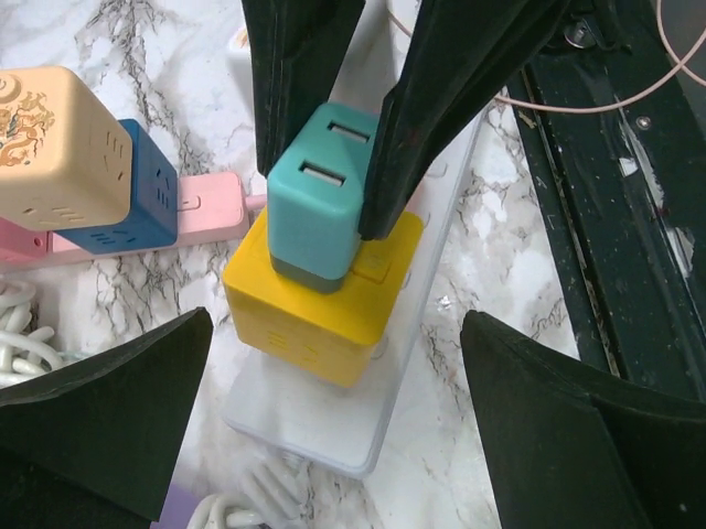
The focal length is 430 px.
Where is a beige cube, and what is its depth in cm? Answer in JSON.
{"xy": [64, 148], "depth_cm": 18.2}
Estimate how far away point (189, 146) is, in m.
0.347
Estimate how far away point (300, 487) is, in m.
0.269
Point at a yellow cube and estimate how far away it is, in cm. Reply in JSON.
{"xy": [324, 333], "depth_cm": 14.4}
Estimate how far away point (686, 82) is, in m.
0.371
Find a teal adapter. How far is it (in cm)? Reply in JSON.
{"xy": [317, 179], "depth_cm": 11.1}
